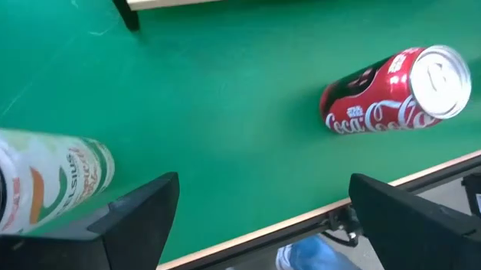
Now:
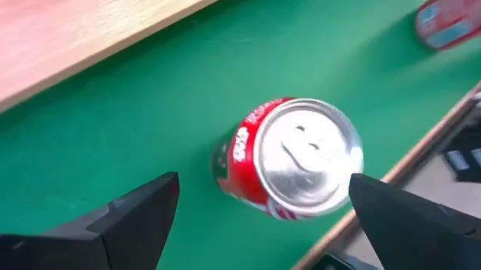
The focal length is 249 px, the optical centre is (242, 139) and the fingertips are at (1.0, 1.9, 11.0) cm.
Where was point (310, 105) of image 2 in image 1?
[445, 52]
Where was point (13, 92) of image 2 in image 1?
out of view
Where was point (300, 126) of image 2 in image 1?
[439, 63]
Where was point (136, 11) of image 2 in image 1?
out of view
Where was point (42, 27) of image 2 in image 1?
out of view
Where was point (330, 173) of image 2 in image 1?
[451, 95]
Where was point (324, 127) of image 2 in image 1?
[449, 69]
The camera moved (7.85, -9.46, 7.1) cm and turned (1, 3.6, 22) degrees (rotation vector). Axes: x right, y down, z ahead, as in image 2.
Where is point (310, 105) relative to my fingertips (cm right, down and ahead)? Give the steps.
In image 1: (445, 52)
Lens distortion: small
Without the rotation = (445, 52) rotated by (-1, -3.6, -22) degrees = (376, -3)
Shift in y = -3 − 105 = -108 px
Pixels from centre = -3 − 139 = -142 px
Depth = (focal length × move down − pixels from centre × move ahead) / shift = (249 × (-9.46) − (-142) × 7.1) / (-108) = (-2355.54 − (-1008.2)) / (-108) = -1347.34 / (-108) = 12.5 cm
Right of the camera = (x − centre x) × depth / focal length = (310 − 242) × 12.5 / 249 = 3.4 cm
Down from the camera = (y − centre y) × depth / focal length = (105 − 139) × 12.5 / 249 = -1.7 cm
From the fingertips = (right, down, depth) − fingertips = (3.4, -1.7, 12.5) − (1.0, 1.9, 11.0) = (2.4, -3.6, 1.5) cm
Between the fingers? no
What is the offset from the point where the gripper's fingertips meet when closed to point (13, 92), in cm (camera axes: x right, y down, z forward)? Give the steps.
In image 1: out of view, so can't triangulate
Depth by eye ≈ 15.8 cm
Right of the camera ≈ -14.8 cm
Down from the camera ≈ -3.0 cm
From the fingertips = (right, down, depth) − fingertips = (-14.8, -3.0, 15.8) − (1.0, 1.9, 11.0) = (-15.8, -4.9, 4.8) cm
Between the fingers? no
